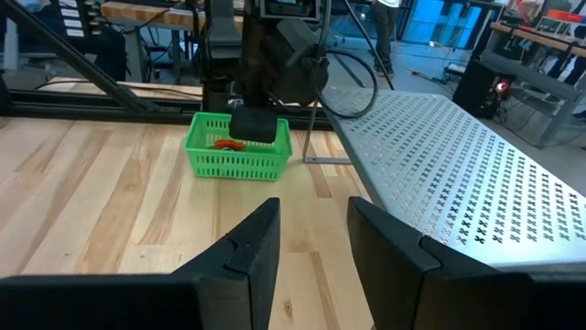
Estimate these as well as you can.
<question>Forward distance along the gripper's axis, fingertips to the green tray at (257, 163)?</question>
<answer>313 mm</answer>
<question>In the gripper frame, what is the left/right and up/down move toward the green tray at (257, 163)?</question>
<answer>left by 60 mm, down by 97 mm</answer>
